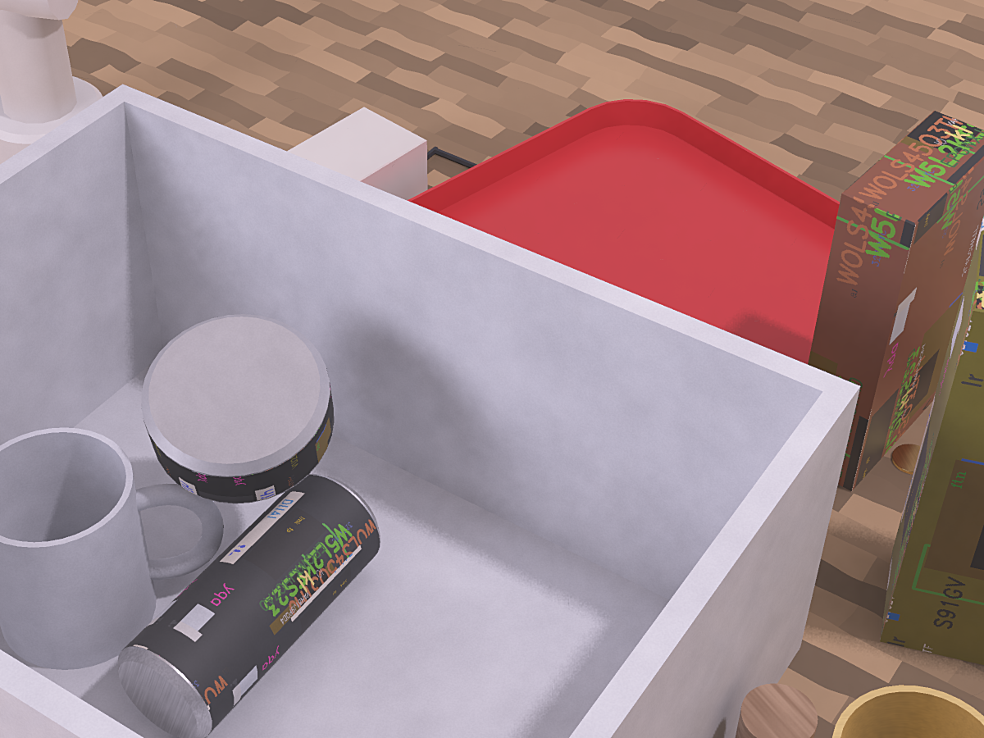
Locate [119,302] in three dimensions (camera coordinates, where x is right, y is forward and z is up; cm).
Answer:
(-19.8, 86.8, 3.6)

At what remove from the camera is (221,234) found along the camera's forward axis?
0.827 m

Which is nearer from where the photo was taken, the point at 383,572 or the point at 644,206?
the point at 383,572

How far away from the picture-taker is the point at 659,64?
3.809 ft

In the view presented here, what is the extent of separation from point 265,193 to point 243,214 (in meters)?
0.024

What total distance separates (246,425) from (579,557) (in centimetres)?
19.0

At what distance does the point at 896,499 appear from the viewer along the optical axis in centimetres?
85.0

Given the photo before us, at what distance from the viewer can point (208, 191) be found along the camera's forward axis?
812mm

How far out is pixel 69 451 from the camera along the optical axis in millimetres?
760

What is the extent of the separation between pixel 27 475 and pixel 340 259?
17.8 centimetres

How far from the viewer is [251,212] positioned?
0.803m

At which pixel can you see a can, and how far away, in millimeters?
(248, 607), 723 millimeters

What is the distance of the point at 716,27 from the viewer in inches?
47.24

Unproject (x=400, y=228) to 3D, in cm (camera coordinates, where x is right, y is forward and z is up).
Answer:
(-4.2, 74.8, 6.4)

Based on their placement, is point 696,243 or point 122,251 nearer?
point 122,251

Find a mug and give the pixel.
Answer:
[89,569]

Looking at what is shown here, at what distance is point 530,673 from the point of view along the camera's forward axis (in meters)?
0.760

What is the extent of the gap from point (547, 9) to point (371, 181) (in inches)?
11.62

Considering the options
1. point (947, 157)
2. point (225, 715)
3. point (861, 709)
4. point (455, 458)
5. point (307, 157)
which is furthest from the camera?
point (307, 157)
